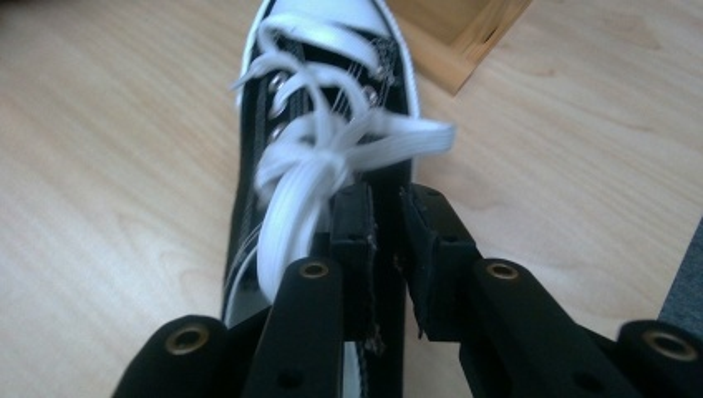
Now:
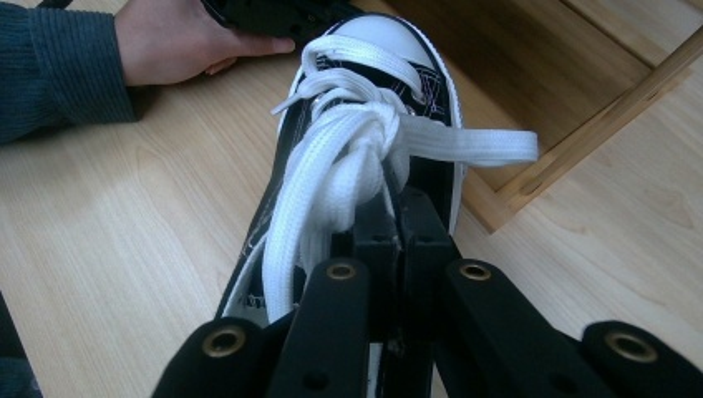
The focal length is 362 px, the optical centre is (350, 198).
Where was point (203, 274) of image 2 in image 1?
[99, 221]
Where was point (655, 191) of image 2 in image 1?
[614, 19]
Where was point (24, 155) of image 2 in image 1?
out of view
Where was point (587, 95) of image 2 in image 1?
out of view
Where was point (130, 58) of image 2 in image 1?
out of view
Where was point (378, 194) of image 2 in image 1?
moved
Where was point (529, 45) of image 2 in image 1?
out of view
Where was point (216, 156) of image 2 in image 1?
[87, 76]
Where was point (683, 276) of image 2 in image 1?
[663, 97]
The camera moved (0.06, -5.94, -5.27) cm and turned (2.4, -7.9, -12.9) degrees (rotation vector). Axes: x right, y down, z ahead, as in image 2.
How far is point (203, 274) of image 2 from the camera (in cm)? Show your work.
Same point in image 1: (99, 221)
Lens distortion: small
Corrected for the turn = (99, 221) rotated by (-2.4, 7.9, 12.9) degrees = (166, 187)
Shift in y = 187 - 274 = -87 px
Pixels from centre = 187 - 198 = -11 px
Depth = (focal length × move down - pixels from centre × move ahead) / shift = (362 × (-5.94) - (-11) × (-5.27)) / (-87) = (-2150.28 - 57.97) / (-87) = -2208.25 / (-87) = 25.4 cm
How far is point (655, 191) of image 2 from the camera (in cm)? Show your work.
Same point in image 1: (614, 19)
Lens distortion: small
Corrected for the turn = (614, 19) rotated by (-2.4, 7.9, 12.9) degrees = (731, 92)
Shift in y = 92 - 191 = -99 px
Pixels from centre = 92 - 198 = -106 px
Depth = (focal length × move down - pixels from centre × move ahead) / shift = (362 × (-5.94) - (-106) × (-5.27)) / (-99) = (-2150.28 - 558.62) / (-99) = -2708.9 / (-99) = 27.4 cm
